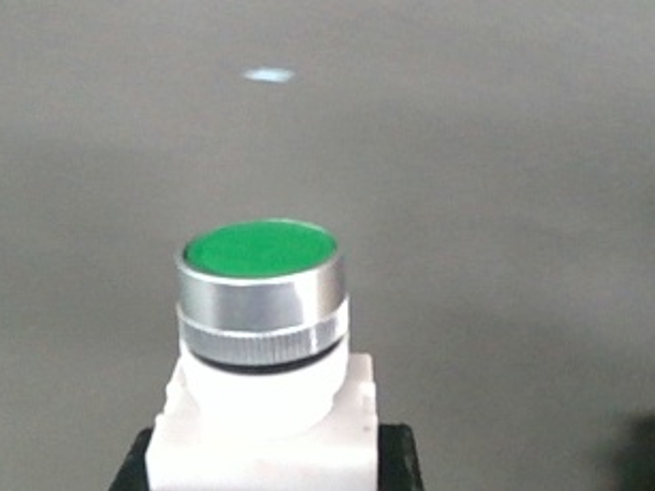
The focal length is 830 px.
Camera-wise, the spot at pixel 651,146 or the green button @ 261,381, which is closer? Tell me briefly. -> The green button @ 261,381.
Tell me if the spot at pixel 568,103 is nearer to the camera than 10cm. Yes or no? -> no
Tell me how far it is between the spot at pixel 540,479 and the green button @ 261,381. Tell me briefly. -> 16.9cm
Could you work out the distance between the spot at pixel 41,278 and the spot at pixel 651,146? Tell me briefly. -> Straight line: 18.2cm.
dist the spot at pixel 310,141 to the spot at pixel 564,107? Tell me briefly. -> Best guess: 6.9cm.
I need to know which is nearer the camera, the spot at pixel 540,479 or the spot at pixel 551,191. Tell me briefly. -> The spot at pixel 551,191 is closer to the camera.
Work out how far the spot at pixel 41,278 is from the camera's viewpoint. Tell me briefly. -> The spot at pixel 41,278 sits about 25.4cm away.
What is the distance between the spot at pixel 551,191 and the spot at pixel 568,103, measured point to point? Tell me briefly. -> They're about 2.5cm apart.
